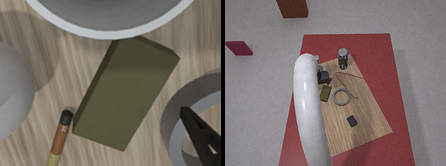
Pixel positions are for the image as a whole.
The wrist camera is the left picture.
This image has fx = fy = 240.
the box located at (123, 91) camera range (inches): 6.9
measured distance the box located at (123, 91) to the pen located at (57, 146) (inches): 3.0
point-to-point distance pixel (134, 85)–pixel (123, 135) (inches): 1.7
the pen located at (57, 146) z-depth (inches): 8.1
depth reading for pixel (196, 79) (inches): 7.8
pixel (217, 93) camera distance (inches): 7.0
